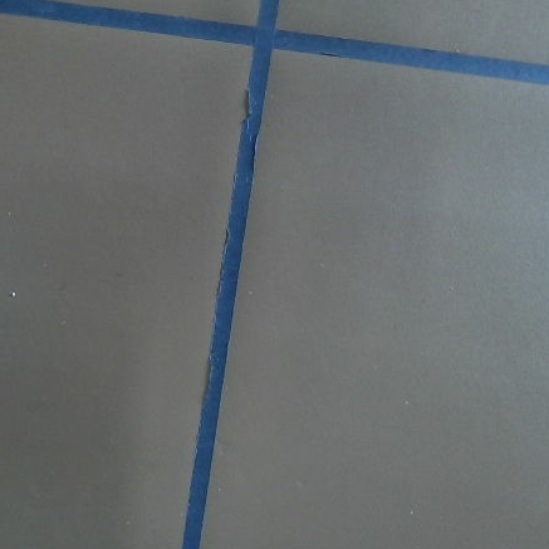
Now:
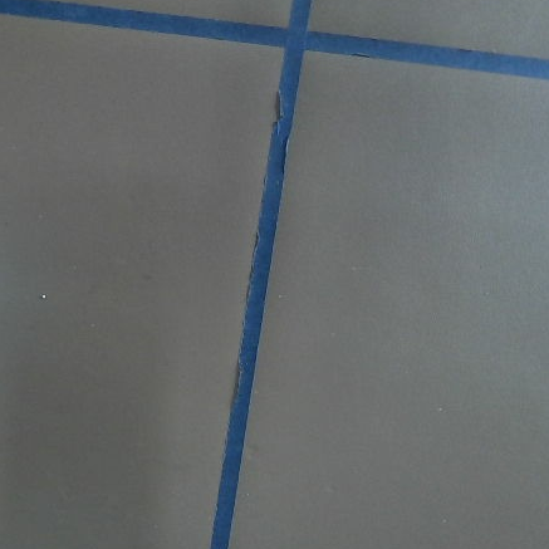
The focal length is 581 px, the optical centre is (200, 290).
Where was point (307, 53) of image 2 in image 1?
[275, 52]
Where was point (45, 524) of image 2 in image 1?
[17, 523]
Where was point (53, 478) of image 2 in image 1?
[24, 476]
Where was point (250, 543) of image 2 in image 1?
[222, 538]
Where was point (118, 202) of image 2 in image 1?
[88, 200]
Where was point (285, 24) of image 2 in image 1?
[254, 23]
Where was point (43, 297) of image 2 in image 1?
[13, 294]
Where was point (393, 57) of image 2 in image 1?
[360, 56]
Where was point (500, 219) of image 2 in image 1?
[464, 216]
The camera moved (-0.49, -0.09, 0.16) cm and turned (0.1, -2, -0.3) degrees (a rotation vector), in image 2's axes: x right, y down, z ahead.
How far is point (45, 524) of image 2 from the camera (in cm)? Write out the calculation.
Match in image 1: (17, 523)
Lens distortion: small
With the camera's turn undone = (17, 523) rotated by (-0.1, 2, 0.3) degrees = (38, 521)
Parallax in x = 38 - 45 = -7 px, too small to triangulate
Depth by eye: about 34.0 cm
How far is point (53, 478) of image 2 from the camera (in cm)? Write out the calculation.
Match in image 1: (24, 476)
Lens distortion: small
With the camera's turn undone = (24, 476) rotated by (-0.1, 2, 0.3) degrees = (45, 474)
Parallax in x = 45 - 53 = -8 px, too small to triangulate
Depth by eye: about 33.8 cm
